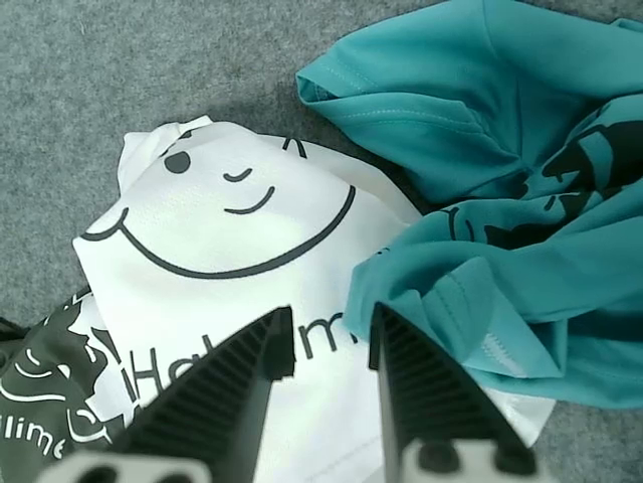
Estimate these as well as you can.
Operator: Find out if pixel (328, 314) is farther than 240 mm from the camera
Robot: no
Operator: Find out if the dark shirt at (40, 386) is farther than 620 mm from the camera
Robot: no
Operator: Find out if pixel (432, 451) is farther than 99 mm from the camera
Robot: no
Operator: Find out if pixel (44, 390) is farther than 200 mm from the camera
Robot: yes
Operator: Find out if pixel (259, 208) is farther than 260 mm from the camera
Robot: no
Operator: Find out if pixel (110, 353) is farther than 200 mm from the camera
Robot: yes
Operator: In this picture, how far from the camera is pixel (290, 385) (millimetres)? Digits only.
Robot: 164
